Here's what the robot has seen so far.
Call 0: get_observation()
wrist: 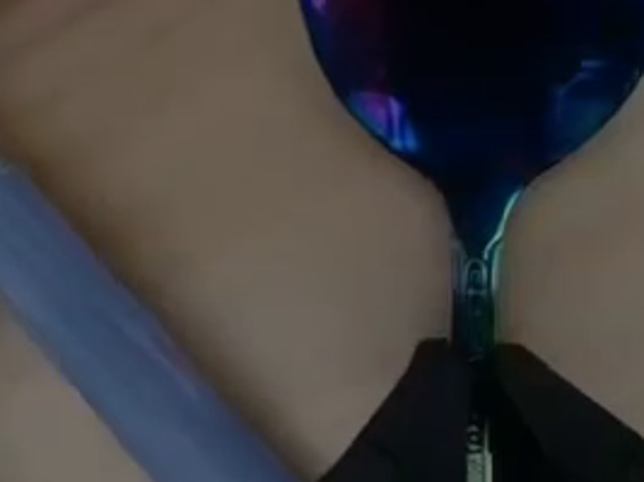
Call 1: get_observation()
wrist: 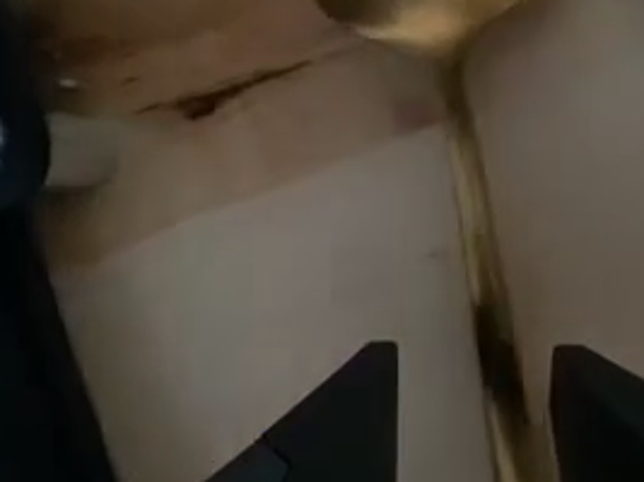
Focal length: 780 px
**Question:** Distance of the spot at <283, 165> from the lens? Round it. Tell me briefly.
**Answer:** Roughly 5 inches from the viewpoint.

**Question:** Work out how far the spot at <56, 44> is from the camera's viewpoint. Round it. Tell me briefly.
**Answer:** Maybe 6 inches.

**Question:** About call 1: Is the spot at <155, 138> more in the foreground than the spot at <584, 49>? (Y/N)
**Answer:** N

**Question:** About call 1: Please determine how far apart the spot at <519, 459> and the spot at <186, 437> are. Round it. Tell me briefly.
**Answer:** Roughly 2 inches.

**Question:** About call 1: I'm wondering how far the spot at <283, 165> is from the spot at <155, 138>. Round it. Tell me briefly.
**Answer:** roughly 1 inch

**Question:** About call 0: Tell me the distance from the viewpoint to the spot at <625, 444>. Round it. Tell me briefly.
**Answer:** About 3 inches from the camera.

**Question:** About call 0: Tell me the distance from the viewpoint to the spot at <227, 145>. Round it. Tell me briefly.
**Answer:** It's roughly 4 inches from the lens.

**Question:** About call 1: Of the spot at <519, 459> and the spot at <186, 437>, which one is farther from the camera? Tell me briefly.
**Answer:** My answer is the spot at <186, 437>.

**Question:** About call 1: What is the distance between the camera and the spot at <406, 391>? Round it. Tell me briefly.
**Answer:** Roughly 5 inches from the viewpoint.

